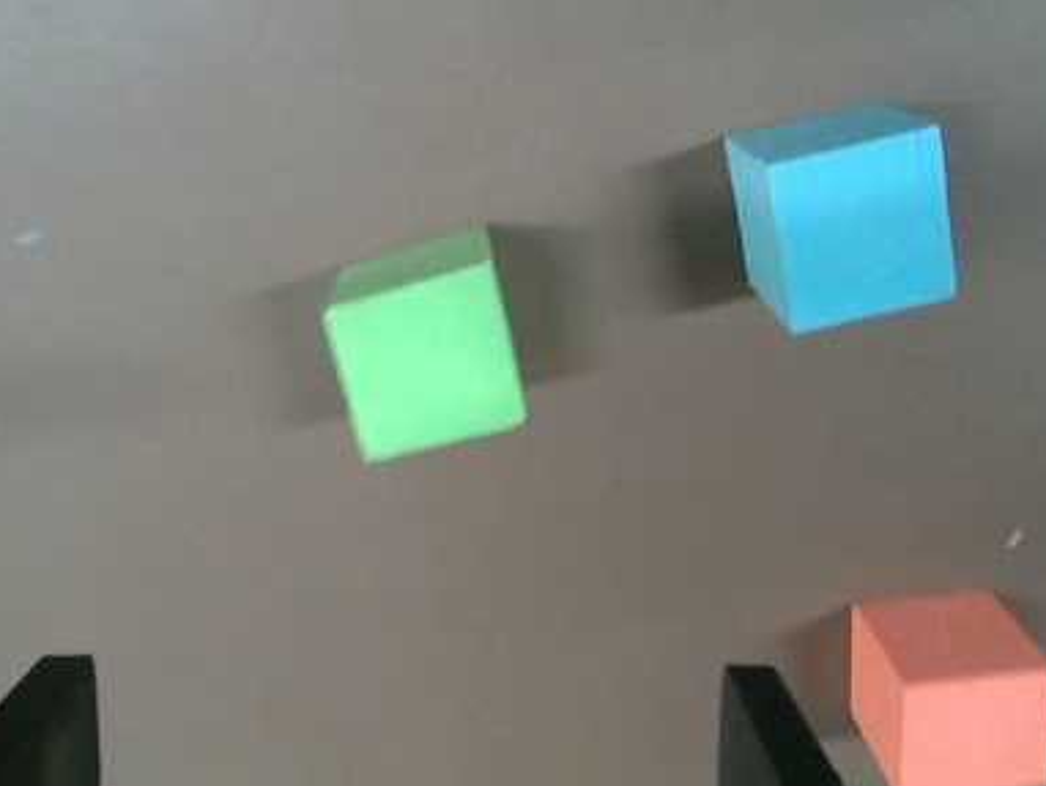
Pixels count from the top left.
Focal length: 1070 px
Sweeping your eyes across the image from left to right, which do you reach first, the green cube @ (x=423, y=349) or the orange block @ (x=951, y=694)?
Answer: the green cube
If I'm facing the camera, should I look to my right or left of the orange block @ (x=951, y=694) to find the green cube @ (x=423, y=349)?
Answer: right
Viewed in portrait after an anticlockwise quarter-turn, does the light blue block @ (x=842, y=214) lie toward the bottom or top?
Answer: top
